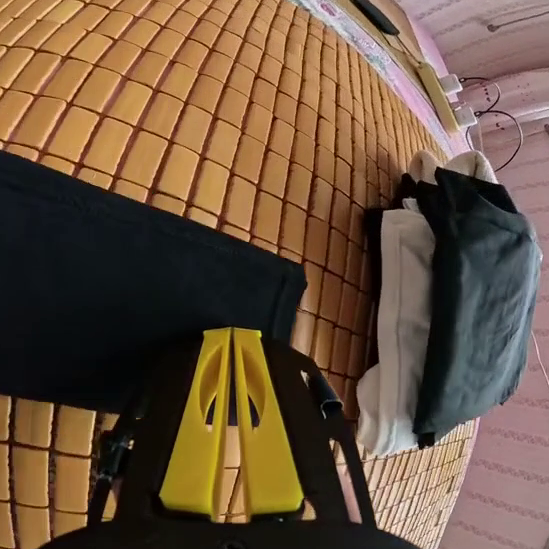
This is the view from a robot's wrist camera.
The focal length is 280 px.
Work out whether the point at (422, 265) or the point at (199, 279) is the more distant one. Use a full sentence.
Of the point at (422, 265) and the point at (199, 279), the camera is farther from the point at (422, 265).

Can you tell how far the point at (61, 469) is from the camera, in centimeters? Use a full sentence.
Along the camera's viewing axis, the point at (61, 469) is 8.3 centimeters out.

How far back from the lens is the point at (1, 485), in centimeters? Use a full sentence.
The range from the camera to the point at (1, 485) is 6.2 centimeters.

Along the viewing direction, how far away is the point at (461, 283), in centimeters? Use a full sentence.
The estimated depth of the point at (461, 283) from the camera is 16.5 centimeters.

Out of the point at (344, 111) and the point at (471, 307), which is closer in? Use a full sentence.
Between the point at (344, 111) and the point at (471, 307), the one more in the foreground is the point at (471, 307).

